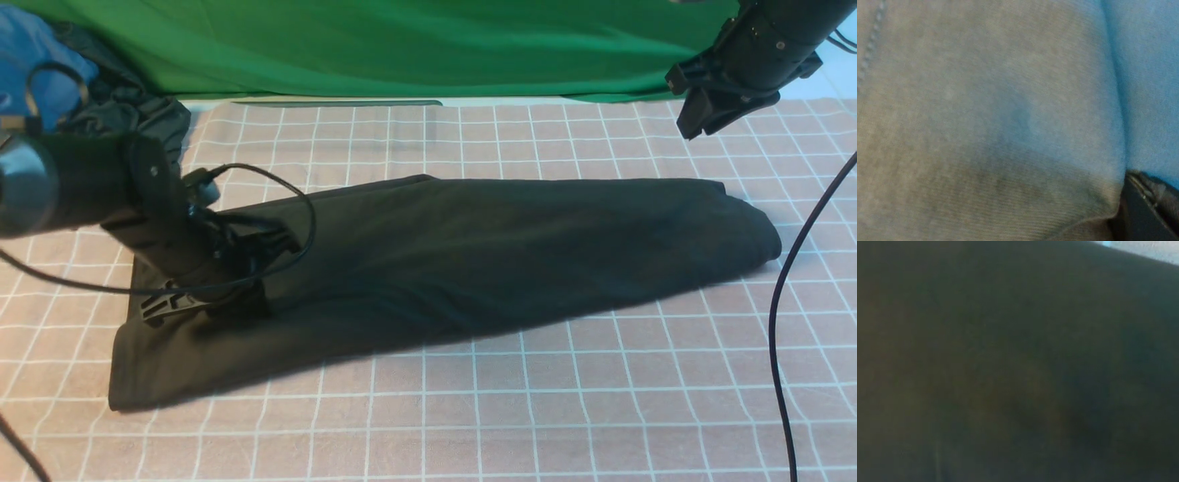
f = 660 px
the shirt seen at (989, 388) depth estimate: 9 inches
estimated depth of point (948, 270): 9 inches
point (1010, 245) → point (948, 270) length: 1 inch
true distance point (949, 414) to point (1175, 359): 3 inches
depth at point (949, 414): 9 inches
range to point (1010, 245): 9 inches
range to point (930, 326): 9 inches
